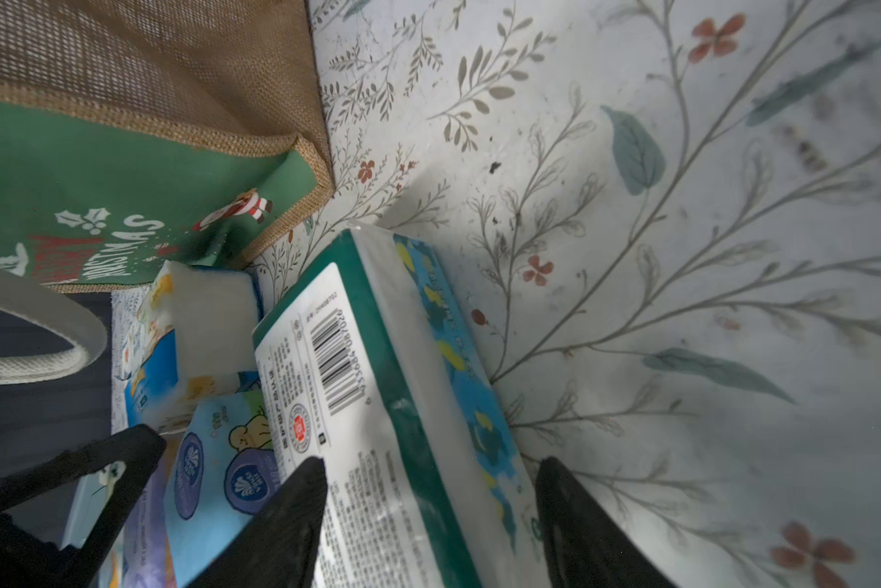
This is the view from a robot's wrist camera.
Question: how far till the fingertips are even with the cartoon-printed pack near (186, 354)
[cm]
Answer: 11.9 cm

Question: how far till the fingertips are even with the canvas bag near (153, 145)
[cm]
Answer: 11.4 cm

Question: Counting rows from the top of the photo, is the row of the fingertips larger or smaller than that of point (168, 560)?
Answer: smaller

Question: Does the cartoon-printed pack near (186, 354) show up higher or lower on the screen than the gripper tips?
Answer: higher

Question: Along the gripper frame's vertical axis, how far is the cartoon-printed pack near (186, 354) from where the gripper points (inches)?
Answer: down 2.0 in

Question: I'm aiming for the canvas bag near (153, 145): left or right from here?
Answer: left

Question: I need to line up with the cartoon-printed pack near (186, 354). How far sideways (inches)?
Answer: left 6.7 in

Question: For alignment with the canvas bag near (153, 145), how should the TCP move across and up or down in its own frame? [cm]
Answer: left 14.3 cm, then up 7.4 cm

